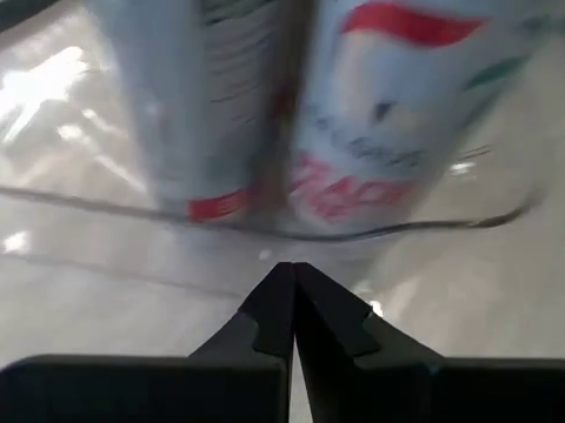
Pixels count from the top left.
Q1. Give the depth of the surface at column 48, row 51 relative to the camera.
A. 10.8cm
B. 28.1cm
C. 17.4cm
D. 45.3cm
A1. B

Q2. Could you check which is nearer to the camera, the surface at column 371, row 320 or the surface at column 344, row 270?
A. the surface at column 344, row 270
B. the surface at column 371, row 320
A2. B

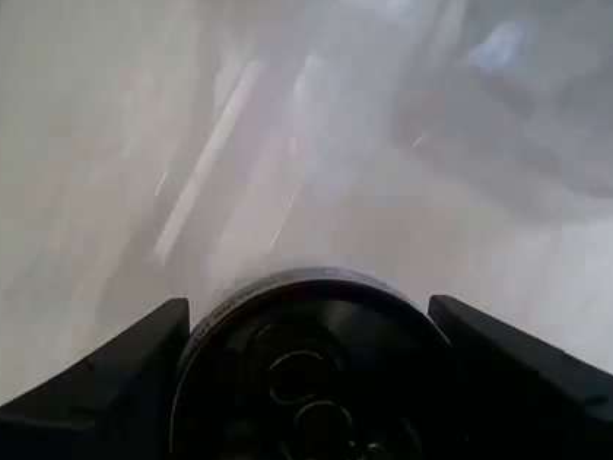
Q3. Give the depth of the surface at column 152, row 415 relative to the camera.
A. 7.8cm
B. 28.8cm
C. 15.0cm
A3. A

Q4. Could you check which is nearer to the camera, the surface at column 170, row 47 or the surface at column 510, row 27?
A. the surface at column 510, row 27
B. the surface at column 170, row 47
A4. B

